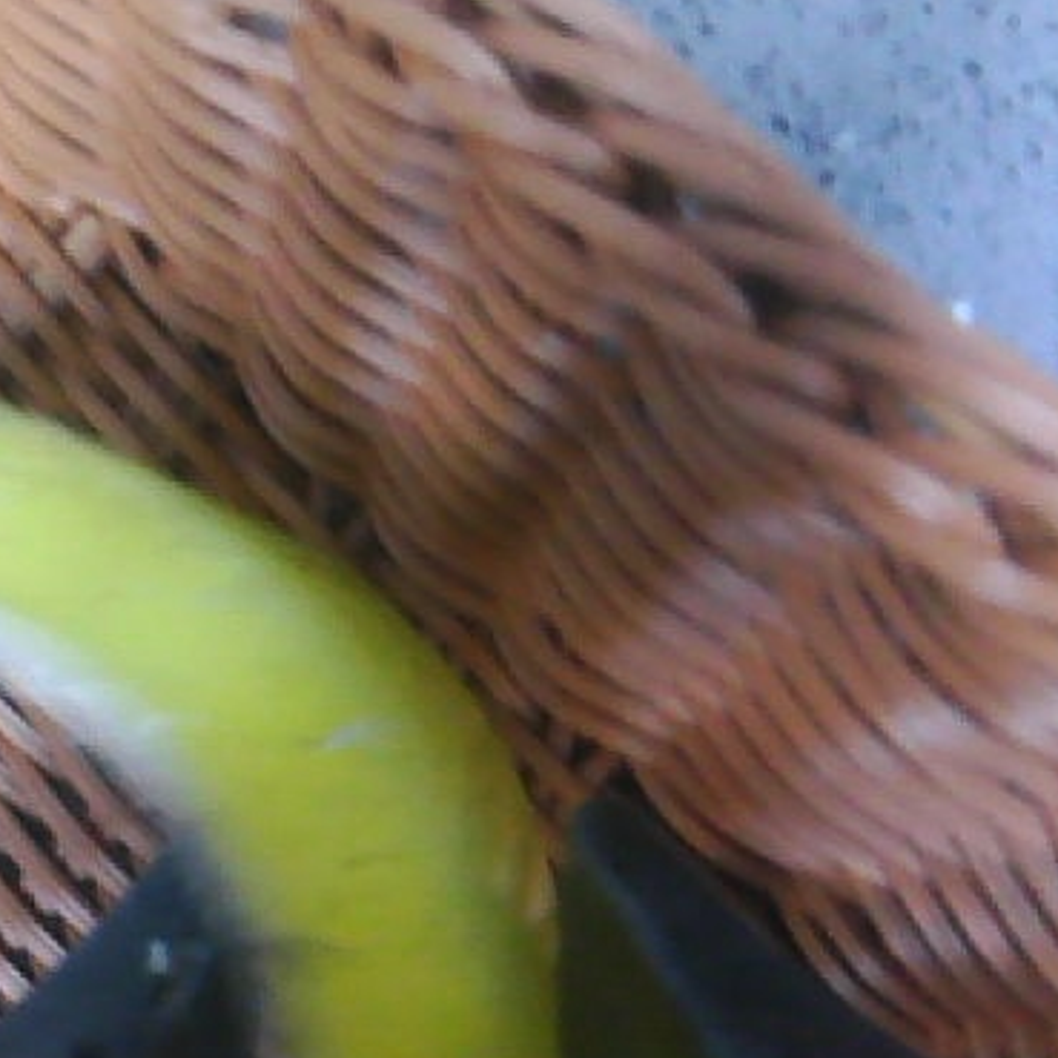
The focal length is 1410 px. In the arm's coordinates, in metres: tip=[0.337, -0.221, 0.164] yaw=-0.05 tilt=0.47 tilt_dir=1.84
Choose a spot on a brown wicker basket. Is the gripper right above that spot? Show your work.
Brown wicker basket: at (379, 239)
Where the gripper would land: (398, 978)
Gap right in the image ≈ -0.005 m
Gap up in the image ≈ 0.063 m
Image right, in the arm's axes = (cos(yaw), sin(yaw)) = (cos(-0.05), sin(-0.05)) = (0.999, -0.050)
Image up, in the arm's axes = (-sin(yaw), cos(yaw)) = (0.050, 0.999)
Move = gap right × image right + gap up × image up = -0.005 × (0.999, -0.050) + 0.063 × (0.050, 0.999) = (-0.002, 0.063) m
Goal = tip + move = (0.337, -0.221) + (-0.002, 0.063) = (0.335, -0.158) m
Distance to move = √((-0.002)² + 0.063²) = 0.063 m
Lined up (within 0.02 m)? 0.063 ≥ 0.02, so no
